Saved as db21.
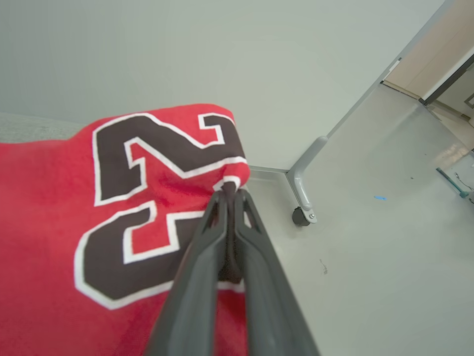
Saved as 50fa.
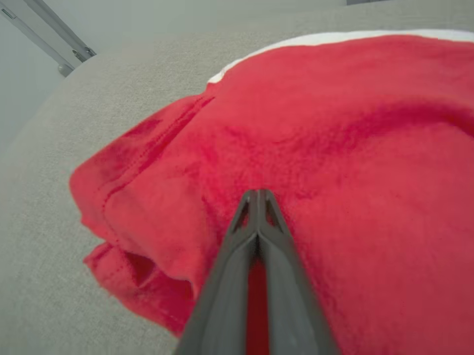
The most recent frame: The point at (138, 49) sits forty centimetres from the camera.
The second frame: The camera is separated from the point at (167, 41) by thirty-seven centimetres.
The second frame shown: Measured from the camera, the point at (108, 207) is twelve centimetres away.
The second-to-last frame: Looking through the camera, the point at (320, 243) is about eighty-three centimetres away.
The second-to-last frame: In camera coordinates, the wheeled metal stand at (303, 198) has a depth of eighty centimetres.
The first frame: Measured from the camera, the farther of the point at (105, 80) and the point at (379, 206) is the point at (379, 206).
